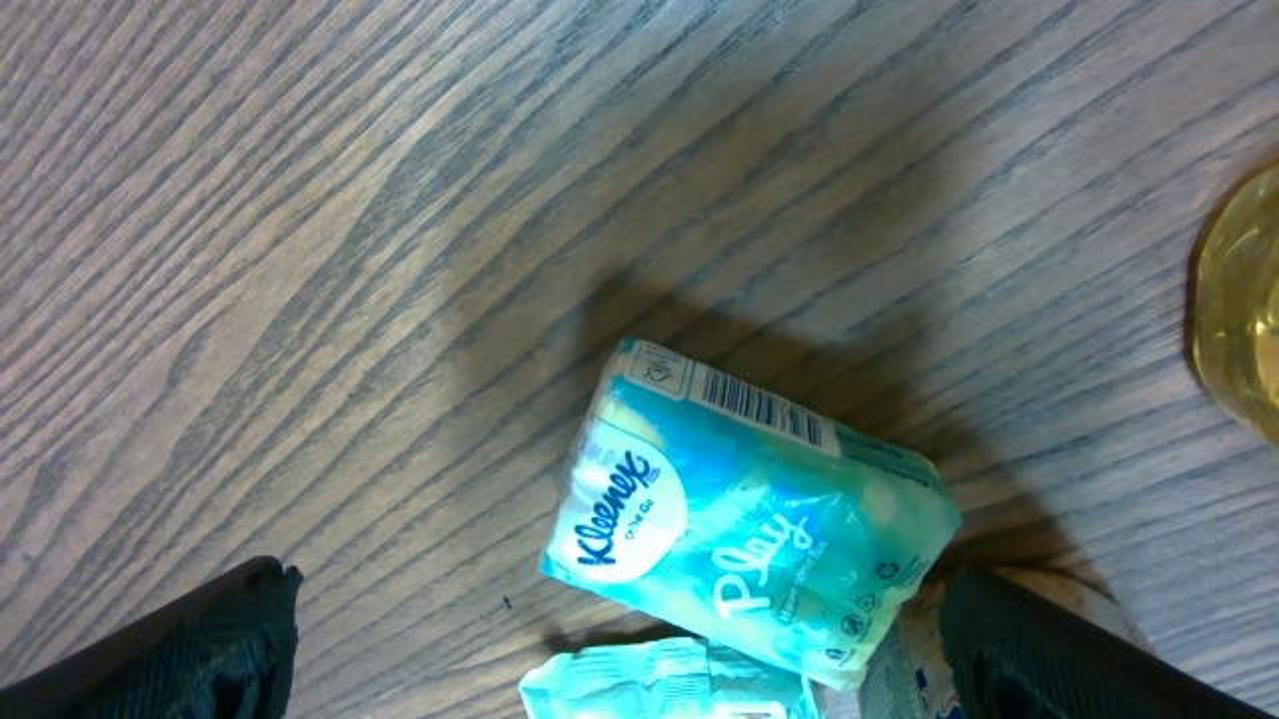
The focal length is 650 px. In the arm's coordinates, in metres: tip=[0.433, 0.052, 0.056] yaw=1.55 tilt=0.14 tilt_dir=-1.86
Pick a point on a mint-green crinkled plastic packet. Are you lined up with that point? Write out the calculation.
Mint-green crinkled plastic packet: pixel (752, 522)
Where the gripper would land: (657, 469)
Gap right in the image ≈ 0.019 m
Gap up in the image ≈ -0.011 m
Image right, in the arm's axes = (cos(yaw), sin(yaw)) = (cos(1.55), sin(1.55)) = (0.021, 1.000)
Image up, in the arm's axes = (-sin(yaw), cos(yaw)) = (-1.000, 0.021)
Move = gap right * image right + gap up * image up = 0.019 * (0.021, 1.000) + (-0.011) * (-1.000, 0.021) = (0.011, 0.019) m
Goal = tip + move = (0.433, 0.052) + (0.011, 0.019) = (0.444, 0.071) m
Distance to move = sqrt(0.011^2 + 0.019^2) = 0.022 m
Lined up (within 0.02 m)? 0.022 >= 0.02, so no
